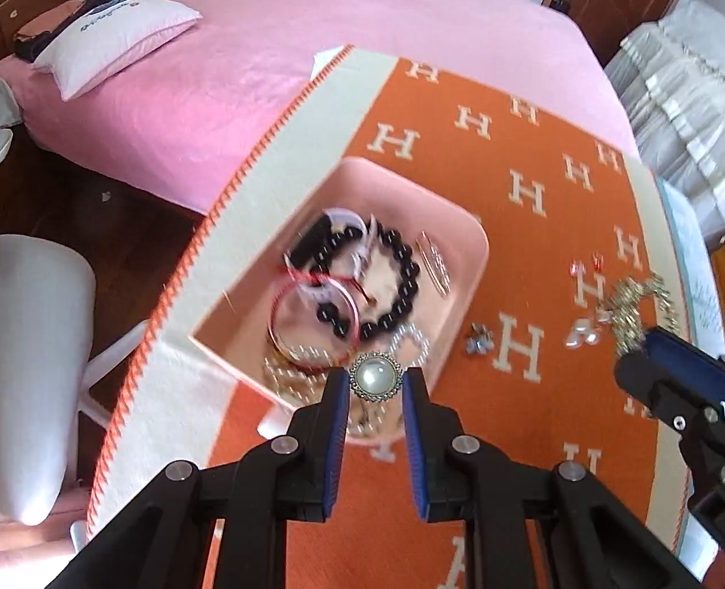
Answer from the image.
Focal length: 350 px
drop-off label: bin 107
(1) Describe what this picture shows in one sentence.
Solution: Dark gripper jaws hold a round pearl-like ornament over a pink tray of bracelets and other jewelry on an orange cloth patterned with the letter H, with a pink bed behind.
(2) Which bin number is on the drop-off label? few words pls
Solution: Bin 107
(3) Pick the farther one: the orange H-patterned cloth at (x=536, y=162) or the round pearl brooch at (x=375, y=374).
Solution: The orange H-patterned cloth
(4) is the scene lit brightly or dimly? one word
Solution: Brightly
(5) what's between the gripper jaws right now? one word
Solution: Jewelry
